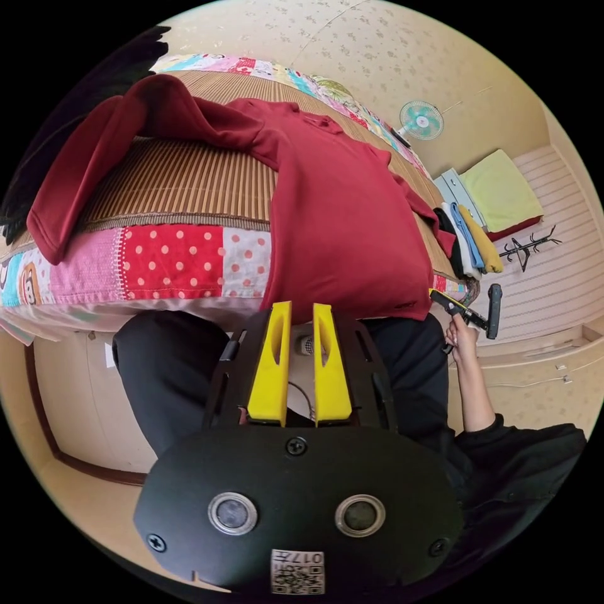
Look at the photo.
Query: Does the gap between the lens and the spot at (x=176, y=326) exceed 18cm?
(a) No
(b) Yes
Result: (b)
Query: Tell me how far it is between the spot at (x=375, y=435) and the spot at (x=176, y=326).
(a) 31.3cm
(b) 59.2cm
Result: (a)
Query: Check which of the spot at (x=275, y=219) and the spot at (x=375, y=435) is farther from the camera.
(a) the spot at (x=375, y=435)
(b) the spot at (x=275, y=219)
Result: (b)
